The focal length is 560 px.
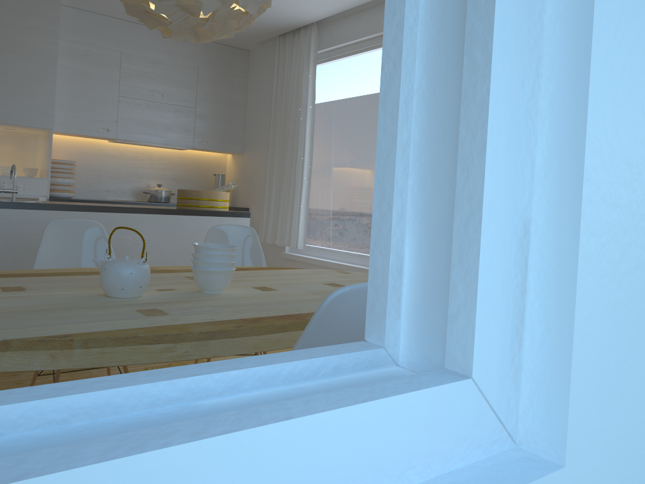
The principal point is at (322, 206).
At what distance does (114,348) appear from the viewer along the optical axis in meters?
1.23

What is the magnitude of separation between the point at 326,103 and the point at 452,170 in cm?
512

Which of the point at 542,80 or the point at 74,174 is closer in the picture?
the point at 542,80

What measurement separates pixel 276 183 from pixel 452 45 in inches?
212

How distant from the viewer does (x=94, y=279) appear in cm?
199

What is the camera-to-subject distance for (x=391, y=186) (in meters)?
0.21

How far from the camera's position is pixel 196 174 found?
6.34 meters

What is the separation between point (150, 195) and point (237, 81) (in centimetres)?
157

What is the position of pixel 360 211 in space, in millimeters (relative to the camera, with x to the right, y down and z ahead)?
(327, 40, 4778)

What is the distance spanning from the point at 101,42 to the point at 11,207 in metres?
2.69

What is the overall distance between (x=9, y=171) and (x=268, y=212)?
2.35 meters

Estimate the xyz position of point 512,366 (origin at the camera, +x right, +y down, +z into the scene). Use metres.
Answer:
(0.07, 0.06, 0.19)

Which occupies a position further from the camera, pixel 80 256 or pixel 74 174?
pixel 74 174

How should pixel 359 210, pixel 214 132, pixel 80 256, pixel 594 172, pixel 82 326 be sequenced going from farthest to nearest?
pixel 214 132, pixel 359 210, pixel 80 256, pixel 82 326, pixel 594 172

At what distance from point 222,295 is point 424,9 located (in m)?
1.68

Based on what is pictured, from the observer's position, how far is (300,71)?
17.3 ft

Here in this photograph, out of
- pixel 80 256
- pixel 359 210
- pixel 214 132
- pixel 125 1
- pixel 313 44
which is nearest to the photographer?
pixel 125 1

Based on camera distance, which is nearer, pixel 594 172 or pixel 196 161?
pixel 594 172

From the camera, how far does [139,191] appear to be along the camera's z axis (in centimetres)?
595

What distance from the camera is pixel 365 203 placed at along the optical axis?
4.74m

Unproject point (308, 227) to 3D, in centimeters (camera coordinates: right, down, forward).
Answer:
(-13, 20, 536)

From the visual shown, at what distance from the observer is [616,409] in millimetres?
205

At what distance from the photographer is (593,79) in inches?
7.3
